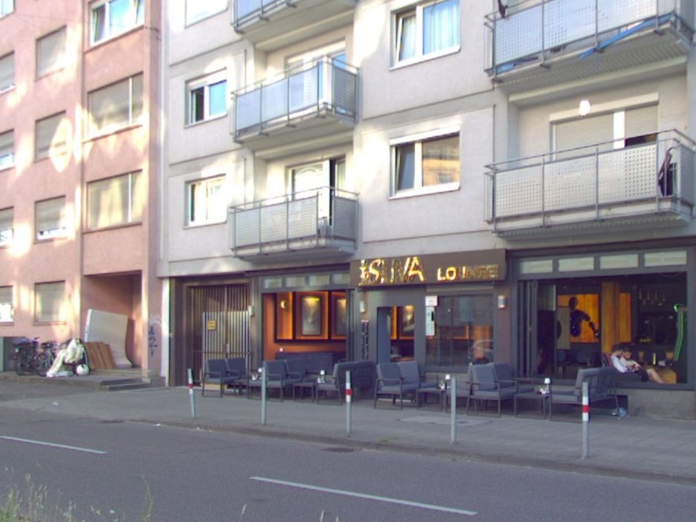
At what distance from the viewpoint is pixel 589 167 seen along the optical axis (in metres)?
13.5

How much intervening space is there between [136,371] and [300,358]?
28.2 feet

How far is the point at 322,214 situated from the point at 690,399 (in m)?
9.78

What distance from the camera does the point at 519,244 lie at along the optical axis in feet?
49.9

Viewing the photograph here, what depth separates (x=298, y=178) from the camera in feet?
67.6

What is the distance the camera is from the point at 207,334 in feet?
74.2

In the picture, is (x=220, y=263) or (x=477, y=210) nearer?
(x=477, y=210)

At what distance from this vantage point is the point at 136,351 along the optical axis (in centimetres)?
2634

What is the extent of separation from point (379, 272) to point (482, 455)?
7.54 m

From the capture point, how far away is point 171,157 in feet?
75.1

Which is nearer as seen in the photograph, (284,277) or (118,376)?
(284,277)

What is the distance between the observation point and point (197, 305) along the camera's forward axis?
916 inches

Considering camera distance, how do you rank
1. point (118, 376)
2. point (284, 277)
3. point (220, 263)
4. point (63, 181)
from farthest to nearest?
point (63, 181) → point (118, 376) → point (220, 263) → point (284, 277)

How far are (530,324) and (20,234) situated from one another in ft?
68.6

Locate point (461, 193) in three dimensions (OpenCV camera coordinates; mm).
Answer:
(2345, -1335, 16164)

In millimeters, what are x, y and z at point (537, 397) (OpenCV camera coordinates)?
(3468, 2424, 14105)

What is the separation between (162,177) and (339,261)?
25.0 ft

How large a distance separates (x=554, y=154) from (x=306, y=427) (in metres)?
7.11

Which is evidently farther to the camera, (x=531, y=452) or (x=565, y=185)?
(x=565, y=185)

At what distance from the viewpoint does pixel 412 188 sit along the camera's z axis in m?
17.6

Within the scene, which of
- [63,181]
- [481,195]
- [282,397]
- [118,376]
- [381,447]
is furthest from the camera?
[63,181]

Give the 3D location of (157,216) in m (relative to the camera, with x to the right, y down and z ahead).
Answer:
(-5.59, -1.25, 23.23)

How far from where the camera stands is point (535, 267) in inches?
610
